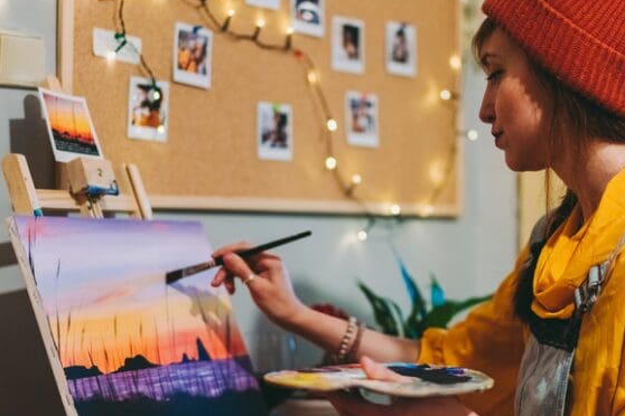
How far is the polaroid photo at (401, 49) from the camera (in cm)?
218.9
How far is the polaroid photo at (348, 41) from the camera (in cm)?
206.1
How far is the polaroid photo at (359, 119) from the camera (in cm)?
208.8
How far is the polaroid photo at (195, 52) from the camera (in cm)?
174.2
